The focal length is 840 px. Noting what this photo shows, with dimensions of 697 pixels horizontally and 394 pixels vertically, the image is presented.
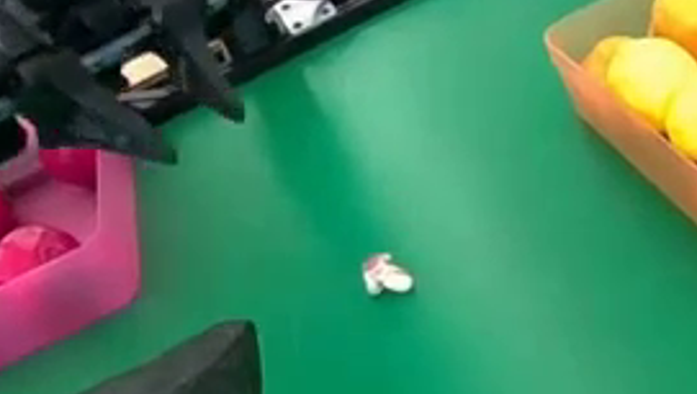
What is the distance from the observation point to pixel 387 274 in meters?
0.55

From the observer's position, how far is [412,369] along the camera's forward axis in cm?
49.2

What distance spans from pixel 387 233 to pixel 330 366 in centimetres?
11.5

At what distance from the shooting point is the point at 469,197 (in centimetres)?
58.9

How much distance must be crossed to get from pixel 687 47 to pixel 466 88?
0.22 metres

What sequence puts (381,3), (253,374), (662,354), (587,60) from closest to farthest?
(253,374)
(662,354)
(587,60)
(381,3)

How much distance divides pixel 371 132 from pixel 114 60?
257 millimetres

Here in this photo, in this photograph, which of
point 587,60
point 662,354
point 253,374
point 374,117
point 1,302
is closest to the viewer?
point 253,374

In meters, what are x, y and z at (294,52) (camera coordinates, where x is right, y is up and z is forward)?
(-0.049, 0.143, 0.856)

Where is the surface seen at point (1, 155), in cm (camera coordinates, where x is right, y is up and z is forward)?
(-17.9, 2.1, 47.0)

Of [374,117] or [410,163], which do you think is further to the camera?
[374,117]

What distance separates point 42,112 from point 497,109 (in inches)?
13.22

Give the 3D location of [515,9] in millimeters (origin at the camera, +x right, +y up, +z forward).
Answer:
(155, 172, 760)

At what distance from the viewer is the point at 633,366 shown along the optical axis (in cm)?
42.8

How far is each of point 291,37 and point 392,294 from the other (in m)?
0.38

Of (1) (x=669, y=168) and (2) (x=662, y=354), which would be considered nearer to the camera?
(2) (x=662, y=354)

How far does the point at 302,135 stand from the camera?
2.441ft

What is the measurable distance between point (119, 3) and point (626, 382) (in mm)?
344

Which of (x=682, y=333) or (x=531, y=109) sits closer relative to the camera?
(x=682, y=333)

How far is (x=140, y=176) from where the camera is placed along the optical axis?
31.51 inches

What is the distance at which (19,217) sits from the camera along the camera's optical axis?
2.675 ft

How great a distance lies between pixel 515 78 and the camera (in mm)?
674

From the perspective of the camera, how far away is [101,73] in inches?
19.29
